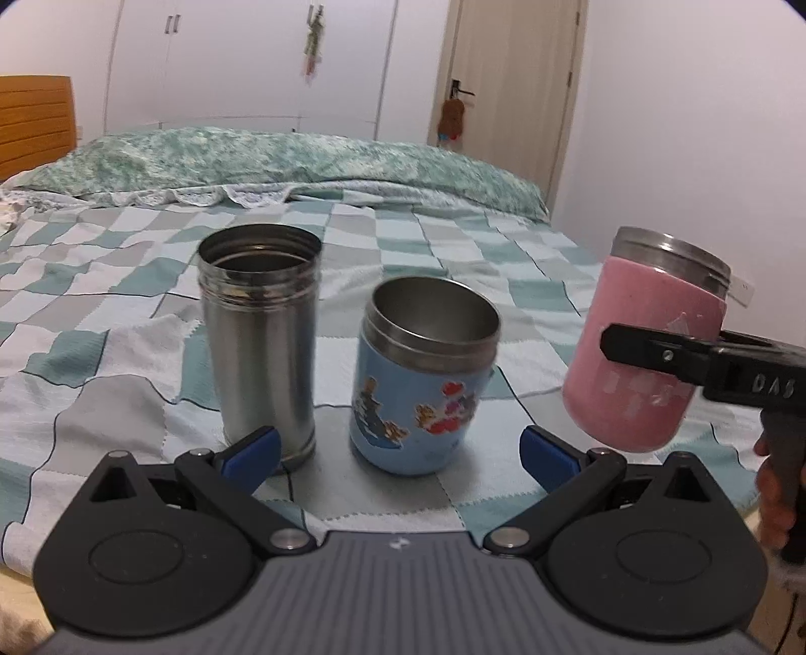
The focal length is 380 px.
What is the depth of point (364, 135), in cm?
190.5
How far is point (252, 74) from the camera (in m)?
1.586
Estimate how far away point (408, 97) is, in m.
1.820
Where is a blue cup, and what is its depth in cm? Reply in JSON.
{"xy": [422, 387], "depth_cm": 19.3}
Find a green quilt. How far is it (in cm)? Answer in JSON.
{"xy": [282, 166], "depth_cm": 88.4}
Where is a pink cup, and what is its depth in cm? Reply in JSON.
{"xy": [638, 302], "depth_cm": 16.0}
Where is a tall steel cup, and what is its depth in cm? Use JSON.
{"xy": [261, 336], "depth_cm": 16.9}
